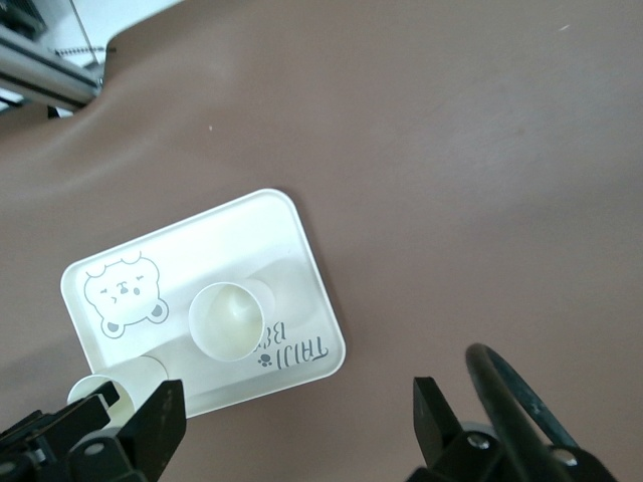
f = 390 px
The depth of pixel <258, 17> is 16.8 in.
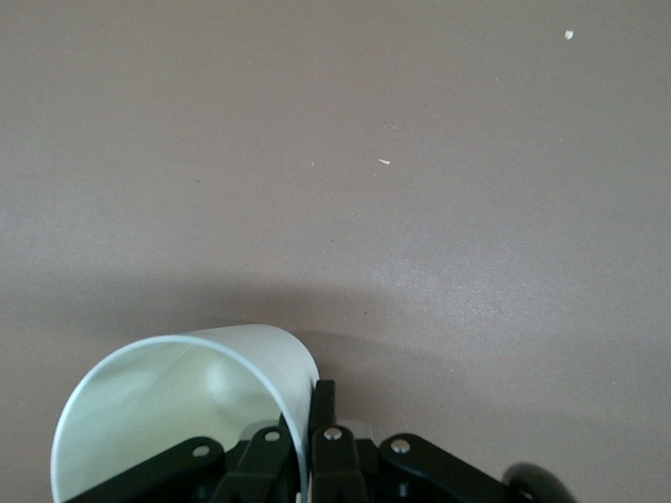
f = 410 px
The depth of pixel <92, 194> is 9.0 in.
